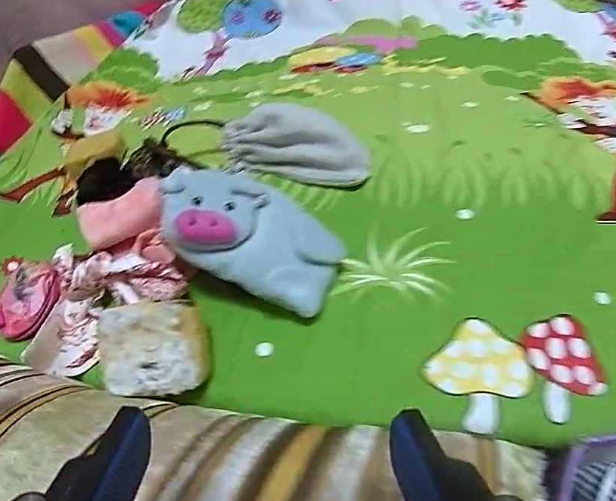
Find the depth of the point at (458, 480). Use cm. Approx. 8.7 centimetres
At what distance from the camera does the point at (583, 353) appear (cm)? Approx. 24.2 centimetres
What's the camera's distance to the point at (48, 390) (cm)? Approx. 23.5 centimetres
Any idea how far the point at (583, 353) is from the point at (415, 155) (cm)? Approx. 21.9 centimetres
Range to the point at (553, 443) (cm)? Approx. 21.2 centimetres
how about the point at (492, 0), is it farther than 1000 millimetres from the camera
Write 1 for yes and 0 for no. 0
